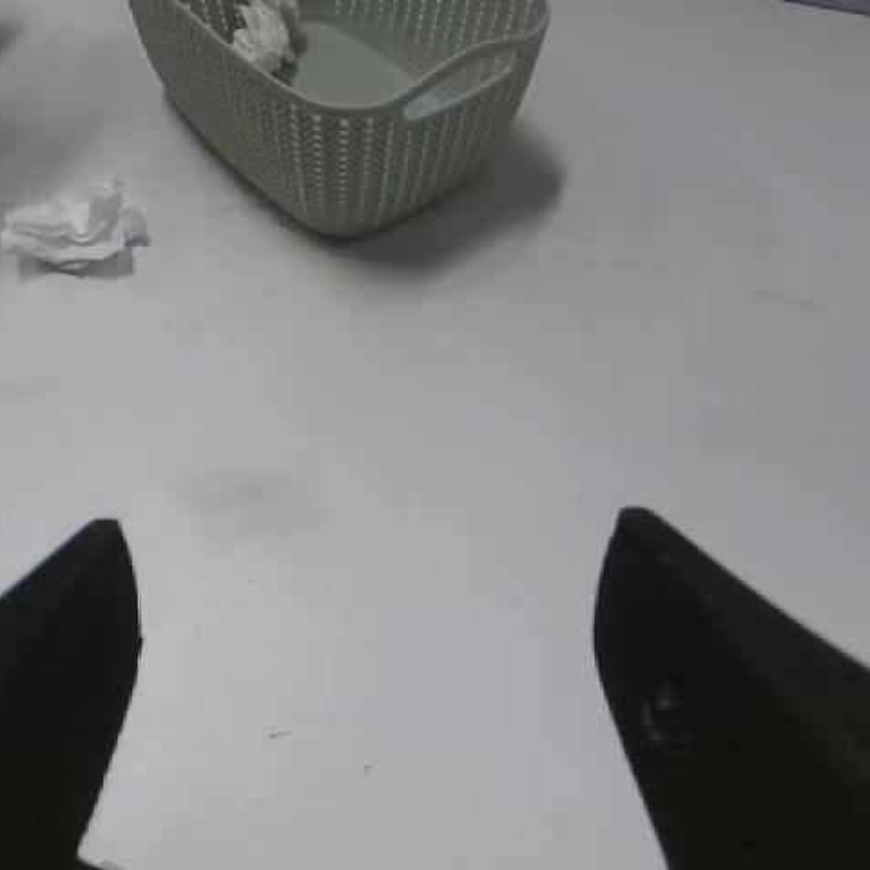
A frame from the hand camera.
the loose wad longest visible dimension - 0.064 metres
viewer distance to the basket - 0.385 metres
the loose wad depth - 0.428 metres
